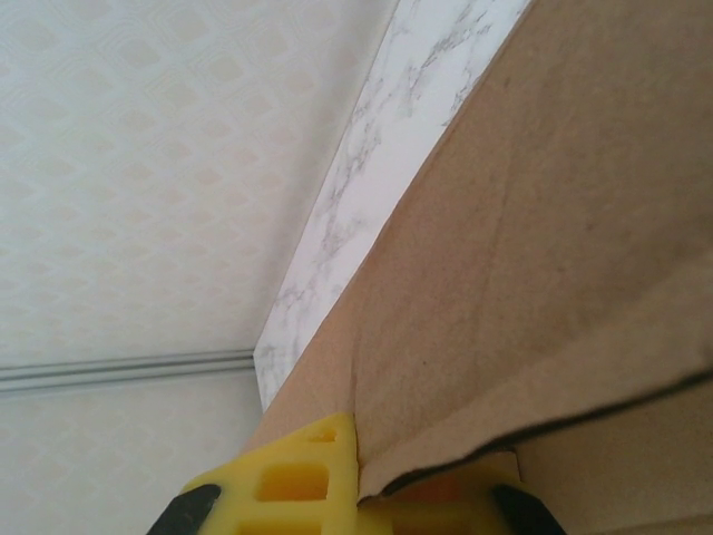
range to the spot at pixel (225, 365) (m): 0.817
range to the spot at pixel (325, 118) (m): 0.471
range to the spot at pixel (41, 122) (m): 0.380
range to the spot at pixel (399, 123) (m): 0.361
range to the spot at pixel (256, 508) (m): 0.059
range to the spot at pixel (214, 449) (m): 0.732
